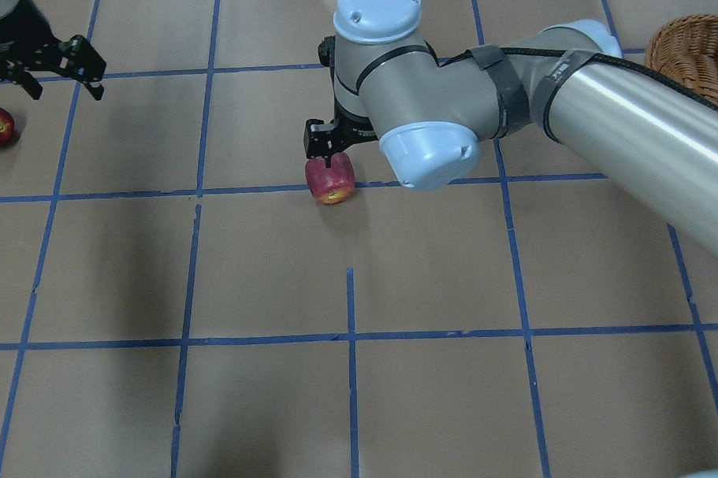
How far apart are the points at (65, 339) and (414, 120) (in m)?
0.643
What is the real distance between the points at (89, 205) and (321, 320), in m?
0.432
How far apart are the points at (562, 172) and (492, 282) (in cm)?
22.1
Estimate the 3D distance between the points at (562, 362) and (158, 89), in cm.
79.7
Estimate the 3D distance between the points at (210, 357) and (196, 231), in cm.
19.8
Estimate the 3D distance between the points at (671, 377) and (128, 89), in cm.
97.2
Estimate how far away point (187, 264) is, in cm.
84.2
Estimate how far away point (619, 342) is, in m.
0.766
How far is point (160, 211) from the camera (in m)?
0.886
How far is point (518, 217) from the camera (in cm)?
84.5
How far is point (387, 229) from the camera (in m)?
0.848
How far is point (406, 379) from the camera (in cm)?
75.8
